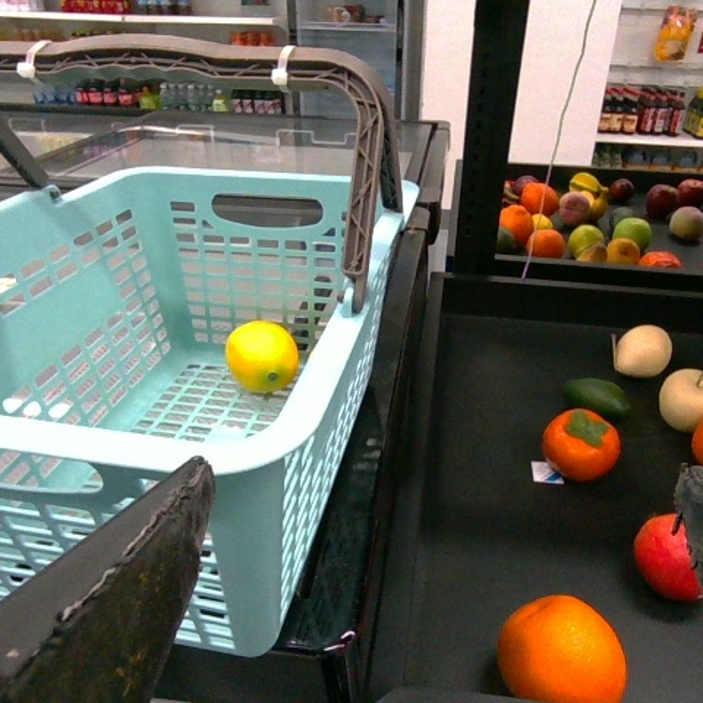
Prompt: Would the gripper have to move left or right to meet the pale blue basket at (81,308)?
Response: Going by the photo, left.

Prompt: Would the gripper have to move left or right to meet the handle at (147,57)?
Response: Going by the photo, left.

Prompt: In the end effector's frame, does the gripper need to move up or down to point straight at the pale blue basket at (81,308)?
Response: Move the gripper down.

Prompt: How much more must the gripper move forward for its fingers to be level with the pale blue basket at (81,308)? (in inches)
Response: 13.5 in from the fingertips.

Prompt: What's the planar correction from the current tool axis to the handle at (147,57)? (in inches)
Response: The gripper should go 5.4 in to the left and 2.1 in up.

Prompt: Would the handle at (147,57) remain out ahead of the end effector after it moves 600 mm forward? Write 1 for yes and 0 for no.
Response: 0

